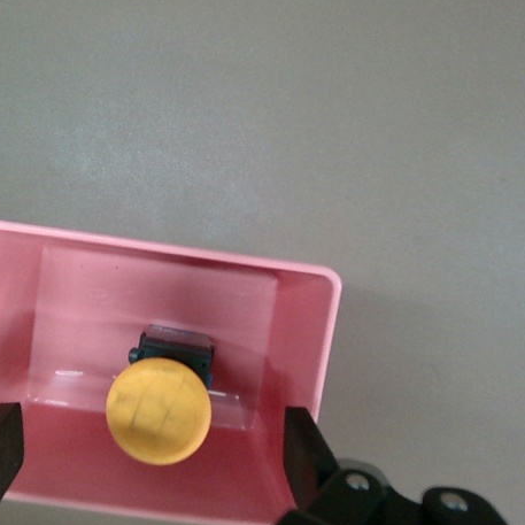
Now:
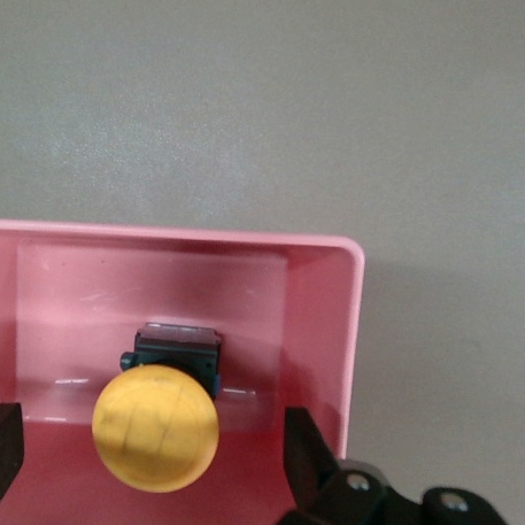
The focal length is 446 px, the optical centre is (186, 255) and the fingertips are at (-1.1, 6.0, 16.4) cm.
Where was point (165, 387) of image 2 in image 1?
[170, 377]
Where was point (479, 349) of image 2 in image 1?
[436, 373]
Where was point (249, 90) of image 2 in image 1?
[258, 131]
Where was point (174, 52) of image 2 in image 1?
[196, 92]
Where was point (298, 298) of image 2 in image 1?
[283, 314]
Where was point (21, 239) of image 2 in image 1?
[47, 242]
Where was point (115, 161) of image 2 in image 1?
[136, 181]
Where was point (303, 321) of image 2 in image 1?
[286, 335]
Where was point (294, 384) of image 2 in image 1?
[274, 388]
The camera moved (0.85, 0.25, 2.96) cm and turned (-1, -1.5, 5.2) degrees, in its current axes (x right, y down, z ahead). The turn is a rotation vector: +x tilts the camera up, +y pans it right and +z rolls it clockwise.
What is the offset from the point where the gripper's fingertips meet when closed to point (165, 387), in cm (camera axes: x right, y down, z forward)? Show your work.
In image 1: (170, 377)
Lens distortion: small
Corrected for the turn = (170, 377) rotated by (1, 1.5, -5.2) degrees = (192, 369)
Shift in x = 192 - 165 = 27 px
Pixels from centre = 192 - 186 = 6 px
Depth = (focal length * move right - pixels from centre * move ahead) / shift = (446 * 0.85 - 6 * 2.96) / 27 = (379.1 - 17.76) / 27 = 361.34 / 27 = 13.4 cm
Right of the camera = (x - centre x) * depth / focal length = (165 - 186) * 13.4 / 446 = -0.6 cm
Down from the camera = (y - centre y) * depth / focal length = (387 - 255) * 13.4 / 446 = 4.0 cm
Offset = (right, down, depth) - fingertips = (-0.6, 4.0, 13.4) - (-1.1, 6.0, 16.4) = (0.5, -2.0, -3.0) cm
Would closing now pinch that exact spot? no
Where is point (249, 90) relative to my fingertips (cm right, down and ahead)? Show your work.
In image 1: (258, 131)
Lens distortion: small
Corrected for the turn = (258, 131) rotated by (1, 1.5, -5.2) degrees = (258, 115)
Shift in y = 115 - 90 = 25 px
Pixels from centre = 115 - 255 = -140 px
Depth = (focal length * move down - pixels from centre * move ahead) / shift = (446 * 0.25 - (-140) * 2.96) / 25 = (111.5 - (-414.4)) / 25 = 525.9 / 25 = 21.0 cm
Right of the camera = (x - centre x) * depth / focal length = (249 - 186) * 21.0 / 446 = 3.0 cm
Down from the camera = (y - centre y) * depth / focal length = (90 - 255) * 21.0 / 446 = -7.8 cm
Offset = (right, down, depth) - fingertips = (3.0, -7.8, 21.0) - (-1.1, 6.0, 16.4) = (4.1, -13.8, 4.6) cm
Would closing now pinch that exact spot? no
